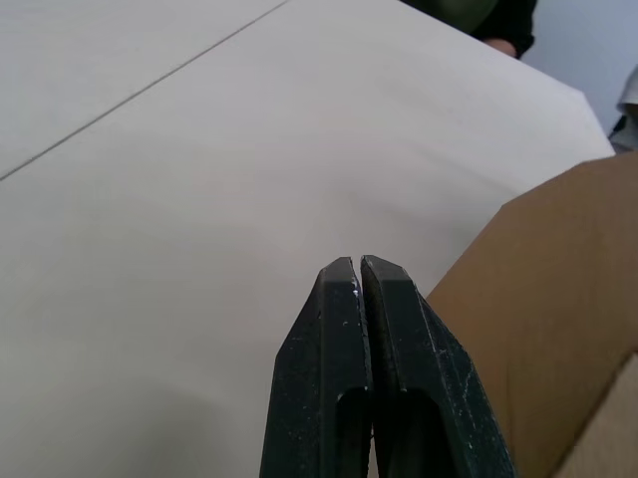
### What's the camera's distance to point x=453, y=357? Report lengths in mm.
63 millimetres

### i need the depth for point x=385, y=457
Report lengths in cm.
6.2 centimetres

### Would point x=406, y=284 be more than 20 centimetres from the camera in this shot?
No

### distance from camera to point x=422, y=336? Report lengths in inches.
2.5 inches

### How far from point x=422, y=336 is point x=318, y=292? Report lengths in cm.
2.2 centimetres

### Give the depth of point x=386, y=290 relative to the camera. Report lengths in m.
0.072 metres

